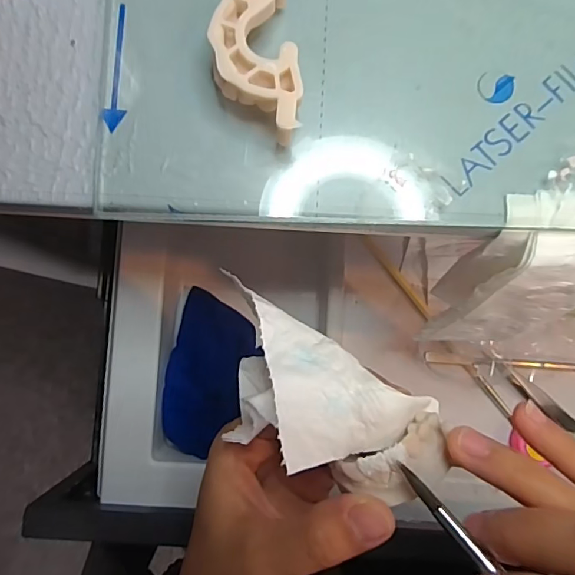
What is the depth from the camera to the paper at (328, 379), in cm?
16.8
